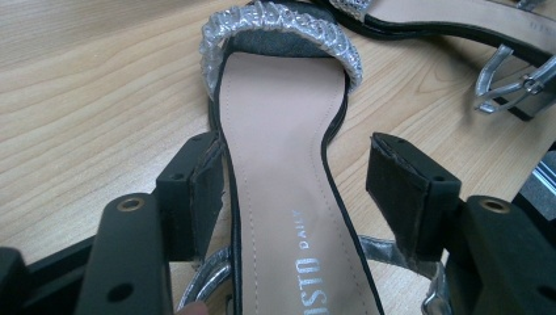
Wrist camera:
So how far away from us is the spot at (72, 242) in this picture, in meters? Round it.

The spot at (72, 242) sits about 0.13 meters away.

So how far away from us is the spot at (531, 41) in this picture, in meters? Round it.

The spot at (531, 41) sits about 0.20 meters away.

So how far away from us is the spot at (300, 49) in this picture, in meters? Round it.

The spot at (300, 49) sits about 0.18 meters away.

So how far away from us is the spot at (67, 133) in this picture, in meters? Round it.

The spot at (67, 133) sits about 0.14 meters away.

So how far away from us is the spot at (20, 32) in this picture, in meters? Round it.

The spot at (20, 32) sits about 0.16 meters away.

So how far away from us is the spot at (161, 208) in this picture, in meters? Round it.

The spot at (161, 208) sits about 0.07 meters away.

